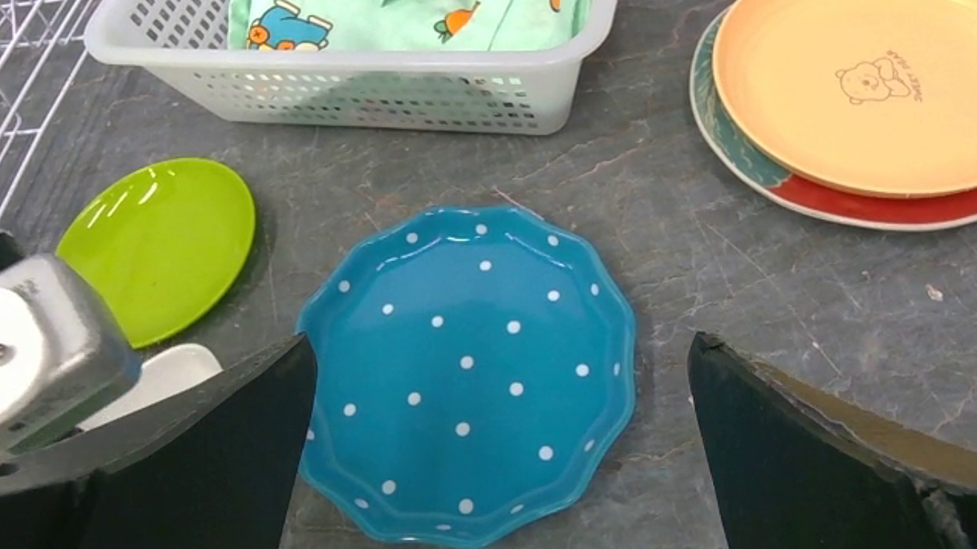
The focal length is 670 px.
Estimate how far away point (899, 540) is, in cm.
7.0
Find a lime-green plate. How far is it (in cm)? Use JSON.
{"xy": [155, 241], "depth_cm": 46.3}
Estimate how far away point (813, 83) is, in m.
0.41
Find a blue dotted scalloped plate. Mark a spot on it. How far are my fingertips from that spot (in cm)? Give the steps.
Where the fingertips would meet: pixel (500, 348), depth ≈ 15.0 cm
Blue dotted scalloped plate: pixel (468, 325), depth ≈ 38.3 cm
Forward = object depth − fingertip depth = 38.3 − 15.0 = 23.3 cm
Right of the fingertips ≈ -2.1 cm
Down from the fingertips ≈ 1.3 cm
Straight-line distance = √(forward² + right² + down²) = √(23.3² + (-2.1)² + 1.3²) = 23.4 cm
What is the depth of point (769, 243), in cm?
38.6
